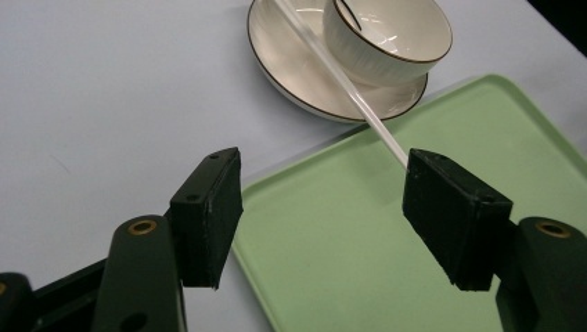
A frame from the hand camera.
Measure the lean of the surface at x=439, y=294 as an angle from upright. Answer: 90°
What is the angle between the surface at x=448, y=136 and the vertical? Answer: 88°
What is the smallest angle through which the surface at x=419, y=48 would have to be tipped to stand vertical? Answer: 25°
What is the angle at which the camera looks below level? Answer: 61°
